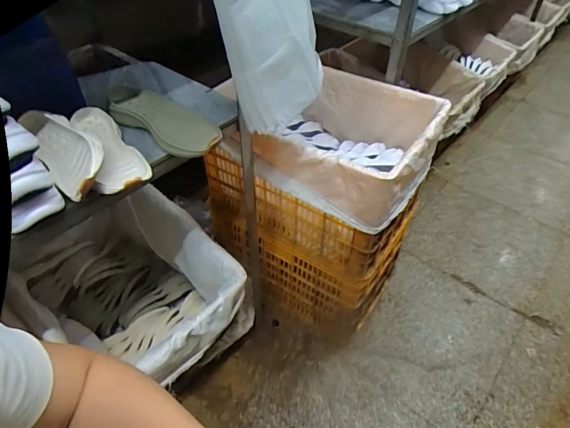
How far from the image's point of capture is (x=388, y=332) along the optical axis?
1591mm

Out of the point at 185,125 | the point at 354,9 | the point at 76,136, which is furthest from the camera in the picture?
the point at 354,9

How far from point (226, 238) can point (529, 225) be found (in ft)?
5.123

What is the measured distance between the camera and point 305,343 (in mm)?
1519

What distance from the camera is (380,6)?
1579 mm

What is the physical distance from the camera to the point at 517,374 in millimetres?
1463

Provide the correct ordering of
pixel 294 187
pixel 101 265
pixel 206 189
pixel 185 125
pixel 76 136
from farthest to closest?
pixel 206 189
pixel 101 265
pixel 294 187
pixel 185 125
pixel 76 136

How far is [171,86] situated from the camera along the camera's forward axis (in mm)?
1042

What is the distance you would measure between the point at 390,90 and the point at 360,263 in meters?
0.588

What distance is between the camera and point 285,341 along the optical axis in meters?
1.496

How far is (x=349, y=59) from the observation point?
226.5cm

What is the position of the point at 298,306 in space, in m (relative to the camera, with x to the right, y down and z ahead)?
(0.055, 0.373, 1.599)

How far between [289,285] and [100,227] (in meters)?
0.759

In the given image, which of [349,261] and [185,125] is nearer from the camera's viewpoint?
[185,125]

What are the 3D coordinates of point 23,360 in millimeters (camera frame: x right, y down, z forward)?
(-186, 104, 283)

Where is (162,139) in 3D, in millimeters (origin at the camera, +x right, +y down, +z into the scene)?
(-249, -151, 809)

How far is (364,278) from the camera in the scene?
1268 millimetres

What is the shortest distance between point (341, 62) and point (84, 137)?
1892 millimetres

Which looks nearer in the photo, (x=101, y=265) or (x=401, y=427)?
(x=401, y=427)

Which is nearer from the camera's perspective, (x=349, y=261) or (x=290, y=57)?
(x=290, y=57)

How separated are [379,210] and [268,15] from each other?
1.788 ft

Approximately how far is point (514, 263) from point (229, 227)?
1.310 meters

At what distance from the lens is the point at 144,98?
91.9 cm
